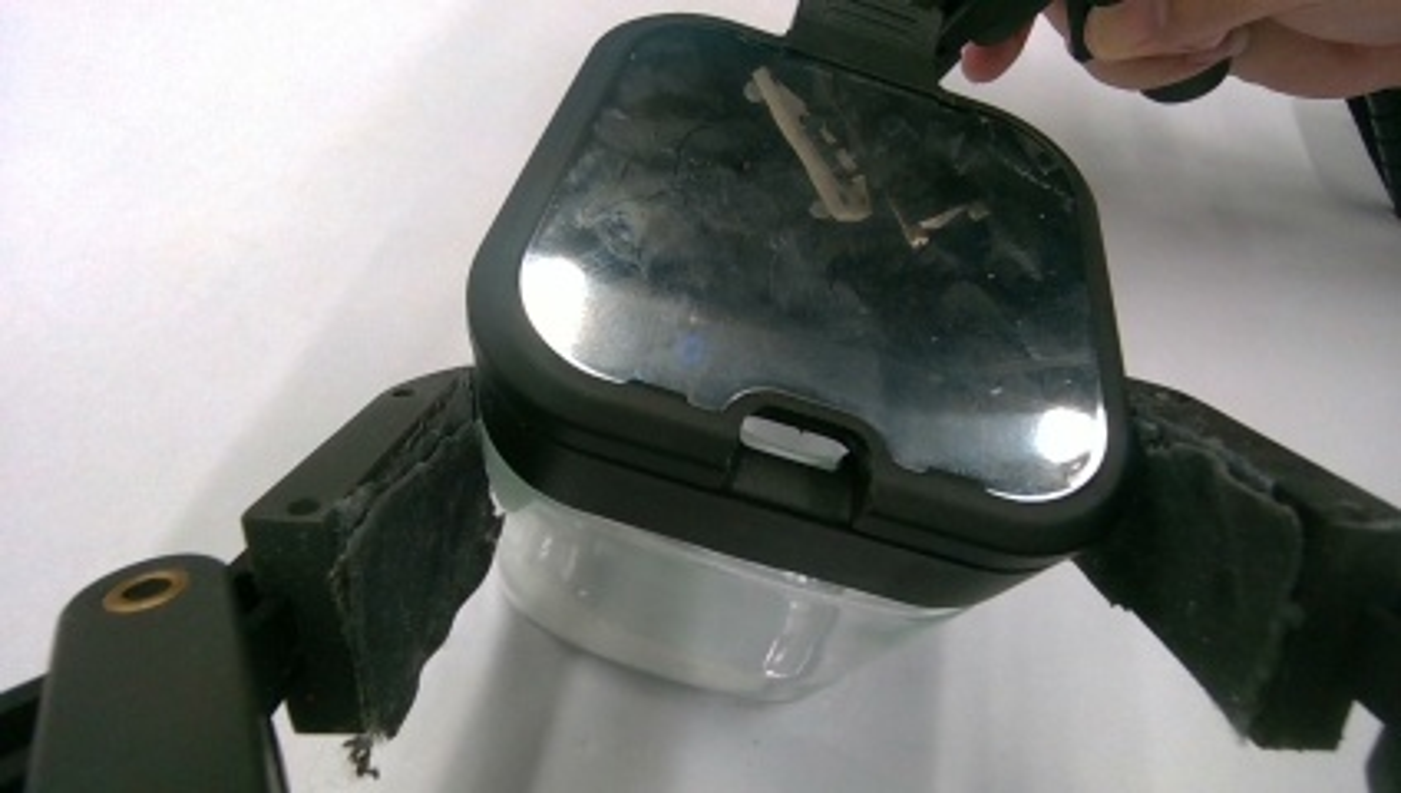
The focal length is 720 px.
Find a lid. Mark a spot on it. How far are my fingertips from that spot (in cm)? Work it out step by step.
Where the fingertips would meet: pixel (764, 409), depth ≈ 11.2 cm
Lid: pixel (791, 279), depth ≈ 8.1 cm
Ahead = object depth − fingertip depth = 8.1 − 11.2 = -3.1 cm
Right of the fingertips ≈ 0.0 cm
Down from the fingertips ≈ -1.5 cm
Total distance = √(ahead² + right² + down²) = √((-3.1)² + 0.0² + (-1.5)²) = 3.4 cm
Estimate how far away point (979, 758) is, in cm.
14.0
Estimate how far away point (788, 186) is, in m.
0.09
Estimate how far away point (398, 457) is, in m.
0.07
